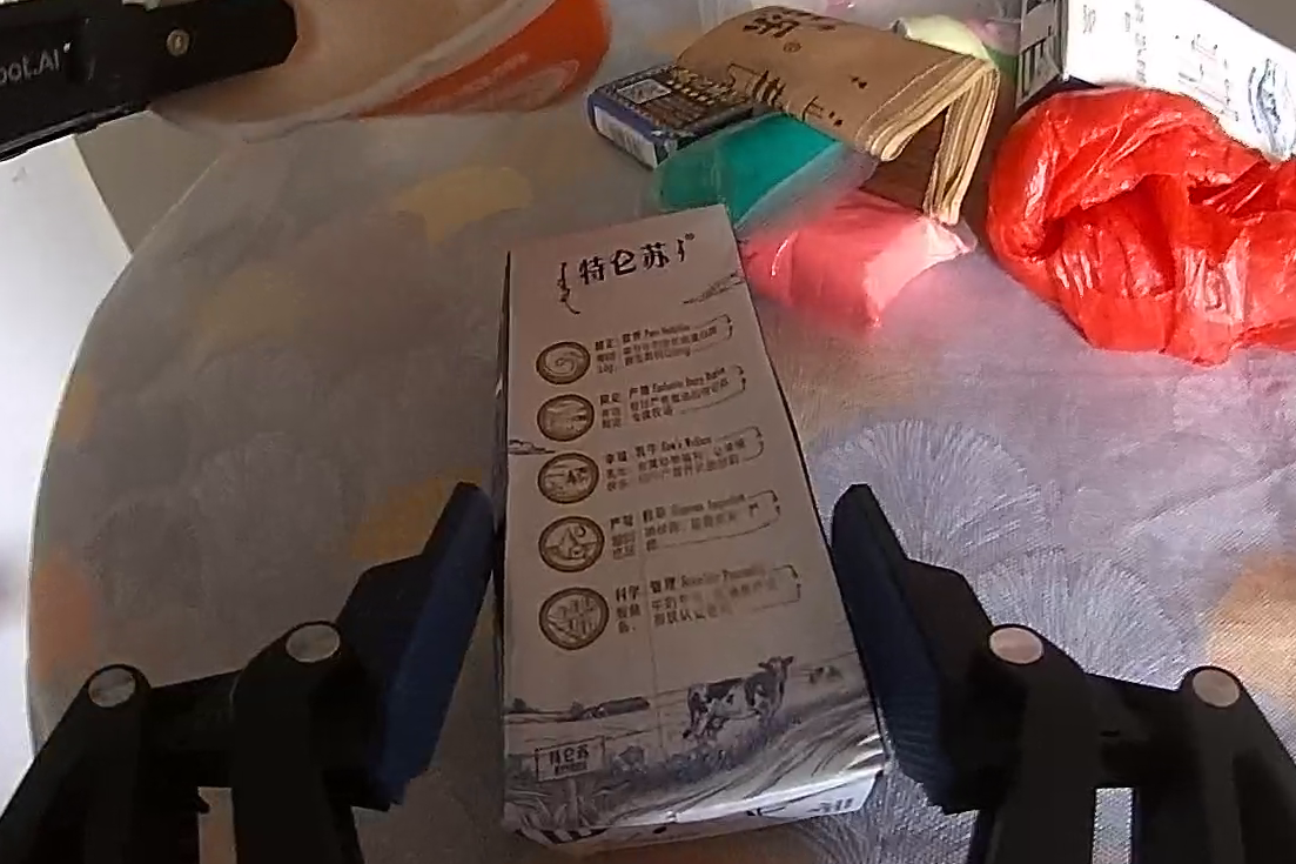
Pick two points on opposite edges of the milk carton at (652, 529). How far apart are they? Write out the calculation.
True size ~ 4.8 cm
Endpoints: (502, 554), (814, 504)
Apparent size = sqrt((814 - 502)**2 + (554 - 504)**2) = 316 px
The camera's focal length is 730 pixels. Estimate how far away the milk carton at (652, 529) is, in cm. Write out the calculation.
Depth = focal length * true size / apparent size = 730 * 4.8 / 316 = 11.1 cm
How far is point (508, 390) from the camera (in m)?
0.130
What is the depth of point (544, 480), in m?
0.115
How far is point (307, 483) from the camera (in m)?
0.158
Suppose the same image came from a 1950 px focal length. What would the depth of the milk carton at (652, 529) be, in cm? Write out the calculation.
Depth = focal length * true size / apparent size = 1950 * 4.8 / 316 = 29.6 cm
